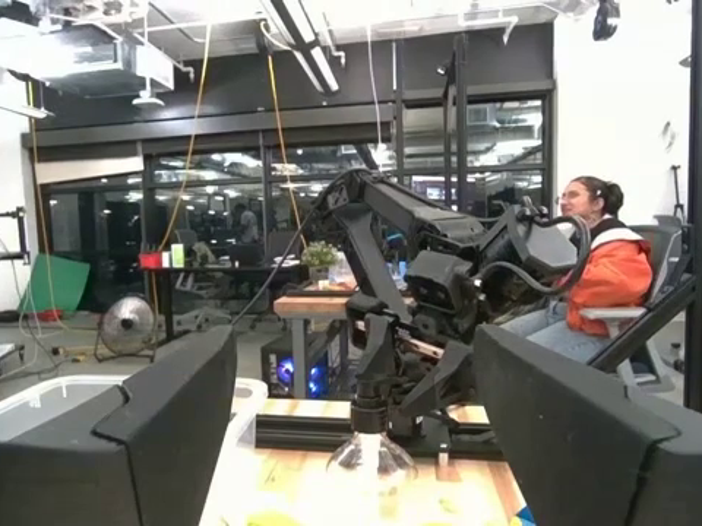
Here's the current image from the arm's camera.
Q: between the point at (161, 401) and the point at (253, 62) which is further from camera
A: point at (253, 62)
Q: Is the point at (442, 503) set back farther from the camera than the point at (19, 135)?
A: No
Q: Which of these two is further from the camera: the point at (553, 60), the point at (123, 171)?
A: point at (123, 171)
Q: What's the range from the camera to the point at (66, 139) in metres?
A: 4.83
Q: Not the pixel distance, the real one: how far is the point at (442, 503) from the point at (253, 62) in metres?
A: 4.69
